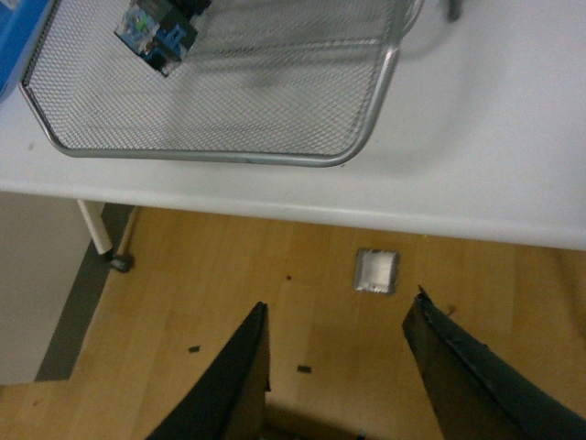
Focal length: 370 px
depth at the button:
23.1 cm
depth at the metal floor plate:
94.7 cm
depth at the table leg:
116.9 cm
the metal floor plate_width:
10.5 cm
